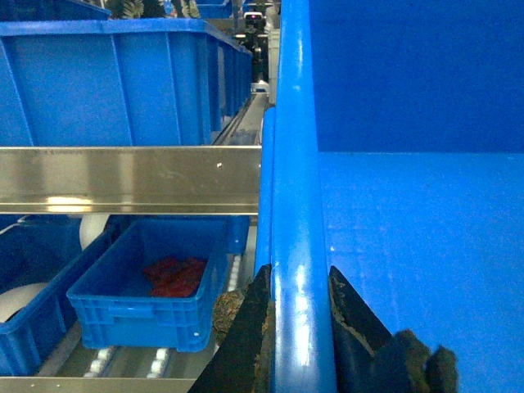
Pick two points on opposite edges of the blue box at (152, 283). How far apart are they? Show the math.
True size ≈ 36.6 cm
Endpoints: (77, 281), (221, 286)
Apparent size = √((221 - 77)² + (286 - 281)²) = 144 px
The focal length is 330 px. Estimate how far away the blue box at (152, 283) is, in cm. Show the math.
Distance = focal length × true size / apparent size = 330 × 36.6 / 144 = 83.9 cm
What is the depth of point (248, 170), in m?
0.434
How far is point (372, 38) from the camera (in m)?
0.224
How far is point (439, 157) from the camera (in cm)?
30.9
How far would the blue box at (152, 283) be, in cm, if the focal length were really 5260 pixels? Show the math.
Distance = focal length × true size / apparent size = 5260 × 36.6 / 144 = 1336.9 cm
